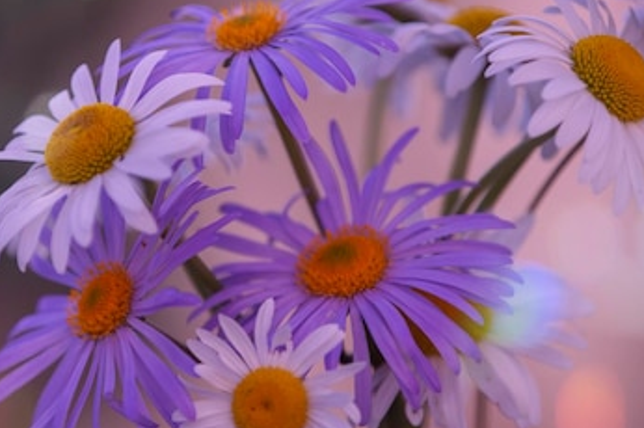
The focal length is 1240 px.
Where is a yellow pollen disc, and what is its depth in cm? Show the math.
Position in the image: (88, 142)
Endpoints: (49, 172), (127, 112)
Size in pixels = sqrt((127 - 49)**2 + (172 - 112)**2) = 98 px
Real size ~ 1.5 cm
Depth = focal length * real size / size in pixels = 1240 * 1.5 / 98 = 19.0 cm
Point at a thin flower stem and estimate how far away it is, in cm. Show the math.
Position in the image: (295, 155)
Endpoints: (252, 66), (322, 231)
Size in pixels = sqrt((322 - 252)**2 + (231 - 66)**2) = 179 px
Real size ~ 3.0 cm
Depth = focal length * real size / size in pixels = 1240 * 3.0 / 179 = 20.8 cm
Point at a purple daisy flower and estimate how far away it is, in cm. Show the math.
Position in the image: (371, 270)
Endpoints: (226, 233), (505, 304)
Size in pixels = sqrt((505 - 226)**2 + (304 - 233)**2) = 288 px
Real size ~ 4.5 cm
Depth = focal length * real size / size in pixels = 1240 * 4.5 / 288 = 19.4 cm
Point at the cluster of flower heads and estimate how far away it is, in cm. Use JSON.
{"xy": [345, 227], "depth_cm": 20.3}
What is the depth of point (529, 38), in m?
0.183
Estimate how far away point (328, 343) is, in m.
0.180
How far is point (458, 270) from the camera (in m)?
0.189
